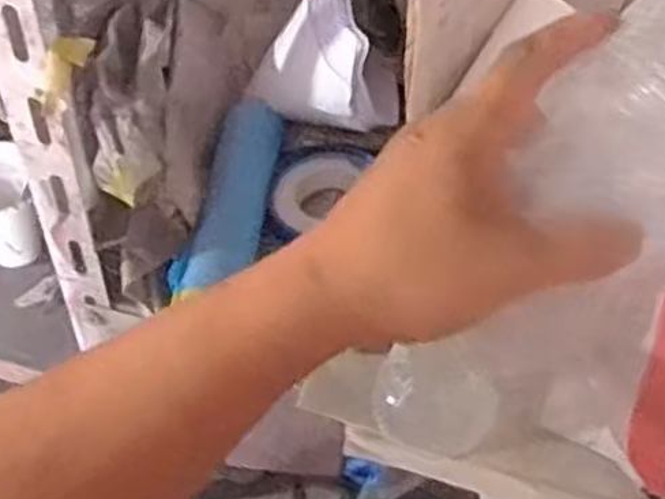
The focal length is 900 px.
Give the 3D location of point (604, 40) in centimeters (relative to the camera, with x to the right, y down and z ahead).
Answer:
(9.9, -7.6, 33.4)

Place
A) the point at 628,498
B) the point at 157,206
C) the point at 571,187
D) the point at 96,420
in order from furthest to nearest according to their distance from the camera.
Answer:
the point at 157,206 > the point at 628,498 > the point at 571,187 > the point at 96,420

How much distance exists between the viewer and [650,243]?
0.523m

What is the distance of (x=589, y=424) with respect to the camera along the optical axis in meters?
0.467

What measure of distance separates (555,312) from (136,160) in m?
0.251

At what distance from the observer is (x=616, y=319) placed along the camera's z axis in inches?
19.46

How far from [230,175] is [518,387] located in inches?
8.22

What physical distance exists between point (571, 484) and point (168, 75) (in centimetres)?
32.3

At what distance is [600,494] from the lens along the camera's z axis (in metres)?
0.458

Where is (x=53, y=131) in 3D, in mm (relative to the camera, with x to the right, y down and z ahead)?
(-134, -57, 426)

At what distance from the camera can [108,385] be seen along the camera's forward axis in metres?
0.299

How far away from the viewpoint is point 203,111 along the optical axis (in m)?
0.561

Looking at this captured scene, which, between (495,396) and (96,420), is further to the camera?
(495,396)

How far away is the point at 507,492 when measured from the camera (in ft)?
1.527

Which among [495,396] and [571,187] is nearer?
[571,187]

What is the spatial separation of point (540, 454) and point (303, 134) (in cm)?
23.8

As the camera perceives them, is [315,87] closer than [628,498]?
No

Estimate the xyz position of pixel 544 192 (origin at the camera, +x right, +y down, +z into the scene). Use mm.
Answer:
(78, -21, 336)

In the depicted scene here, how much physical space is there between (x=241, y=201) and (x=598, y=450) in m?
0.243

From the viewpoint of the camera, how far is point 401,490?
88.0cm

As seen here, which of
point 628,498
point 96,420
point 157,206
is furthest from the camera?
point 157,206

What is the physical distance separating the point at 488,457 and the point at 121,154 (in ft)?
0.882

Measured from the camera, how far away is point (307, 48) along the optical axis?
53.6 centimetres
